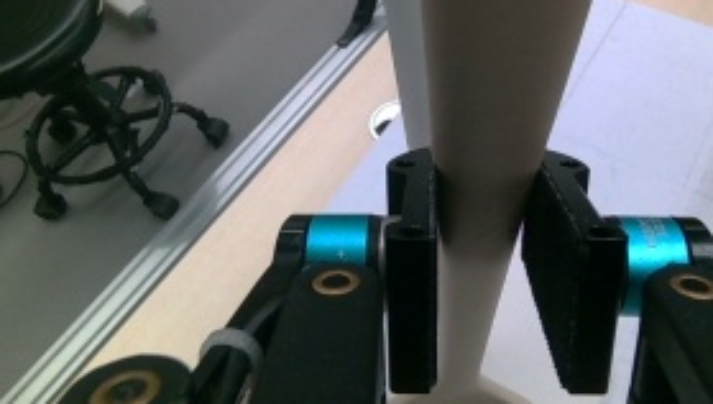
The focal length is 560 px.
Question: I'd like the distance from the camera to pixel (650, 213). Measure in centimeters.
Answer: 42.5 cm

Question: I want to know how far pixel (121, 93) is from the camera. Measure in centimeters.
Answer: 138.4 cm

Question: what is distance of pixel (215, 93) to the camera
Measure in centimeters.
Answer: 150.2 cm

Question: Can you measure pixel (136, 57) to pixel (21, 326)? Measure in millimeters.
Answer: 746 mm

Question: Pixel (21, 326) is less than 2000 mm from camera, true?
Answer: yes

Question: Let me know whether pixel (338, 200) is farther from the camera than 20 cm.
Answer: yes

